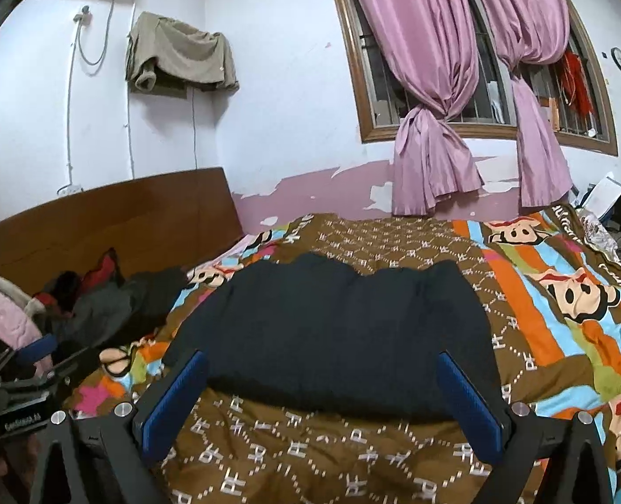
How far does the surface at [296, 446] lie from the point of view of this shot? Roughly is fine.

Depth: 31 cm.

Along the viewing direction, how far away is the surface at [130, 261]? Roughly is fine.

Close to 92 cm.

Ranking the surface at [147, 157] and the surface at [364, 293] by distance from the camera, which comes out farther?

I'd go with the surface at [147, 157].

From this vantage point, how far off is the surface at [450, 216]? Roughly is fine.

It's about 135 cm away.

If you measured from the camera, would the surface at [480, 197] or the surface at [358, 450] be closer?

The surface at [358, 450], by the look of it.

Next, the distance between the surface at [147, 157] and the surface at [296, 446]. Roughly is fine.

approx 137 cm

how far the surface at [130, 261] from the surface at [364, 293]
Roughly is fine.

95 cm or so.

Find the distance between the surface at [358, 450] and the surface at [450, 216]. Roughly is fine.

Roughly 136 cm in a straight line.

